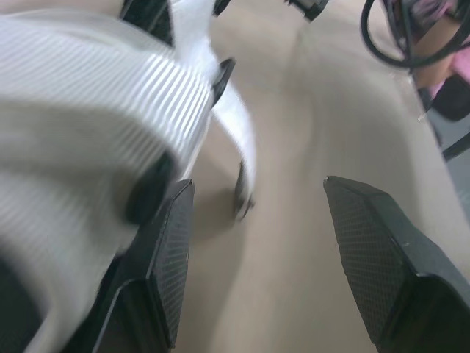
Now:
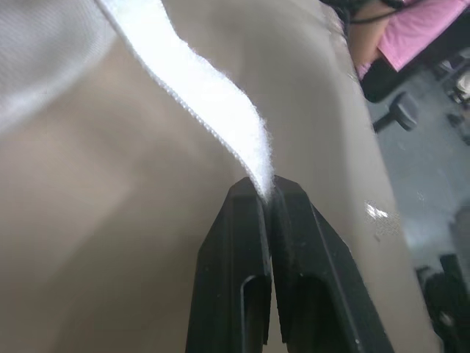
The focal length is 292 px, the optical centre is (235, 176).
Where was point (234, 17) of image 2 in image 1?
[302, 76]
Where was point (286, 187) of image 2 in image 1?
on the gripper
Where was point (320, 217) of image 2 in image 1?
on the gripper
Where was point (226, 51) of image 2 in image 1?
[297, 111]
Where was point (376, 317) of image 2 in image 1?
on the gripper
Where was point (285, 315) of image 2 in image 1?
on the gripper
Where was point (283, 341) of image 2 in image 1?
on the gripper
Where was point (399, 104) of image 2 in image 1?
out of view
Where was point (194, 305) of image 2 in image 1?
on the gripper
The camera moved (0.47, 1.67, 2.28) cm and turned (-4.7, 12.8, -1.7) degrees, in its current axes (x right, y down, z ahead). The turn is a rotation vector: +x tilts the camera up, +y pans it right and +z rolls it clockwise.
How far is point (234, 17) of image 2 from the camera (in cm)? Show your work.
Match in image 1: (302, 76)
Lens distortion: small
Corrected for the turn = (302, 76) rotated by (4.7, -12.8, 1.7) degrees = (240, 53)
Shift in y = 53 − 17 = 36 px
Pixels from centre = 53 − 176 = -123 px
Depth = (focal length × move down − pixels from centre × move ahead) / shift = (292 × 1.67 − (-123) × 2.28) / 36 = (487.64 − (-280.44)) / 36 = 768.08 / 36 = 21.3 cm
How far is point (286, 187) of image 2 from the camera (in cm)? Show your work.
Match in image 1: it moves with the camera, so can't triangulate
Depth ≈ 7.7 cm
